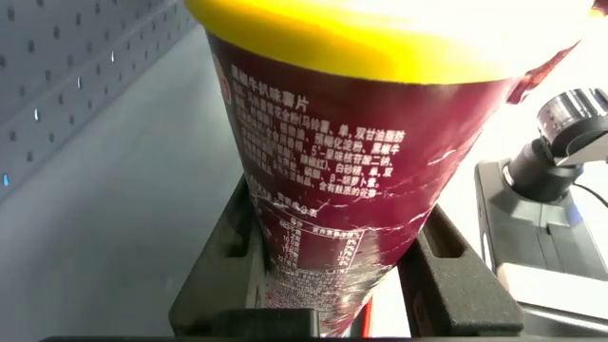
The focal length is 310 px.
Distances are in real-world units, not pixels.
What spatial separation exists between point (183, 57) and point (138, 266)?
0.30 metres

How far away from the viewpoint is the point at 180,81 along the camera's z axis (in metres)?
0.38

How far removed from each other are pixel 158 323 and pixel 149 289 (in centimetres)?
2.5

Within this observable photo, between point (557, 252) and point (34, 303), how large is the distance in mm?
576

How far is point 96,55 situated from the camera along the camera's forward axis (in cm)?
30.7

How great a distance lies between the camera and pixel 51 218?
245 mm

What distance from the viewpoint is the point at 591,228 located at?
1.499 feet

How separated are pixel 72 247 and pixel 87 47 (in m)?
0.19

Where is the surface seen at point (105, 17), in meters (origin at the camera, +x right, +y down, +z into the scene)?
(-0.198, -0.159, 0.308)

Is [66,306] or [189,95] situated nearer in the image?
[66,306]

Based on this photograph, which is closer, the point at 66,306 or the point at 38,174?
the point at 66,306

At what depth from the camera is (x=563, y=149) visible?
420mm

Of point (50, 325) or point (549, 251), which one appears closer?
point (50, 325)

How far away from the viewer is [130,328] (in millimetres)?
201

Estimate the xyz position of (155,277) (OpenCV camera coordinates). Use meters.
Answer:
(-0.107, 0.072, 0.222)

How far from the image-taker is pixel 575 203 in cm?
47.9

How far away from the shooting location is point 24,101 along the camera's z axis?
24.9 centimetres

